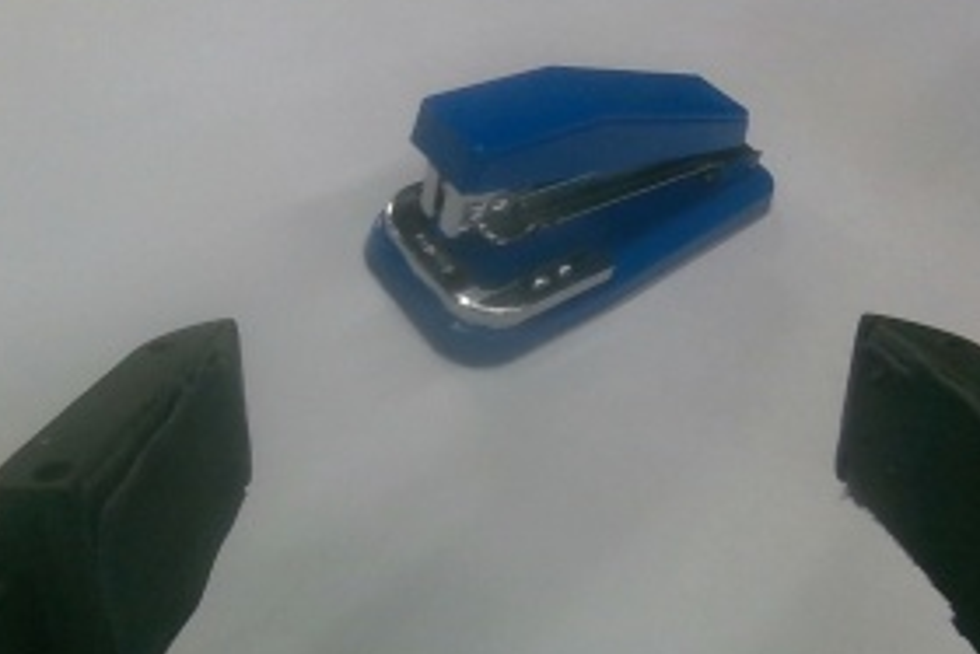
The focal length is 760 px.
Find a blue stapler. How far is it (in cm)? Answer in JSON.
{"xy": [596, 173], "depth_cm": 20.3}
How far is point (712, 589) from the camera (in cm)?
16.7
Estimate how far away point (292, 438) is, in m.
0.177
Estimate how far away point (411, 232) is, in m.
0.201
